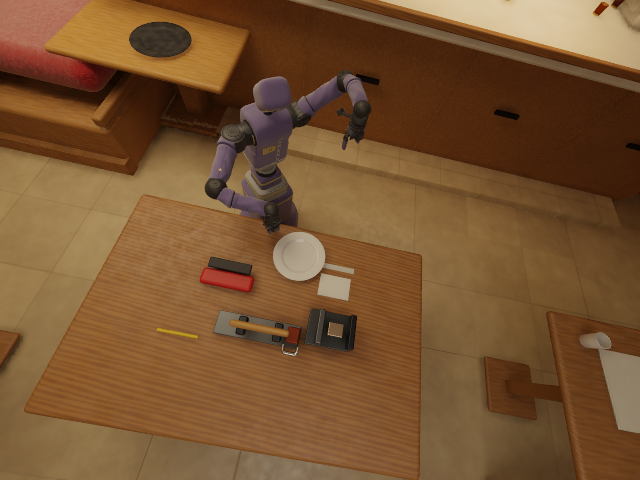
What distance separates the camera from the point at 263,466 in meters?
1.495

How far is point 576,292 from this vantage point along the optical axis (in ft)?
7.325

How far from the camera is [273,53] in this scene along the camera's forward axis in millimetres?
1940

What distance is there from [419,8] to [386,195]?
1267 millimetres

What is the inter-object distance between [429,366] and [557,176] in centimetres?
221.8

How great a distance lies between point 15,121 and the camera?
5.972 ft

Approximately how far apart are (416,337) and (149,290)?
1142 millimetres

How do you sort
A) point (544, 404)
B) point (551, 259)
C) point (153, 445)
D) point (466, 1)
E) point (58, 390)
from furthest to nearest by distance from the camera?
point (551, 259) > point (544, 404) > point (466, 1) > point (153, 445) > point (58, 390)

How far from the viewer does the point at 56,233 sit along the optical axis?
6.088ft

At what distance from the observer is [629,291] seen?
2309mm

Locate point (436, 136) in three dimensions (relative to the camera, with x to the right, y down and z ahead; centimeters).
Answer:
(103.7, -92.1, 234.0)

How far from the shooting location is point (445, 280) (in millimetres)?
2114

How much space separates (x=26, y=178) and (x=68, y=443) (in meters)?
1.872

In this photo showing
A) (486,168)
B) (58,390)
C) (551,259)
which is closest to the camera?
(58,390)

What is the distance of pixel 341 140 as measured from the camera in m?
2.459

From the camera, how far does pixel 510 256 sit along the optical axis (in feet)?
7.510

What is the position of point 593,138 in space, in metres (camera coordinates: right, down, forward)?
(2.185, -0.811, 2.101)

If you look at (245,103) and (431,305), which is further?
(245,103)

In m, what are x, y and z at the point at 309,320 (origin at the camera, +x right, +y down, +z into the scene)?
(-0.043, 0.327, 1.068)

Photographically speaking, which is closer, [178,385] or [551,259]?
[178,385]

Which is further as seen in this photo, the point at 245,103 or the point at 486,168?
the point at 486,168

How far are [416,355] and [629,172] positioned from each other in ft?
9.327

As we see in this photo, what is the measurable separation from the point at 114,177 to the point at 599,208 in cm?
437.4
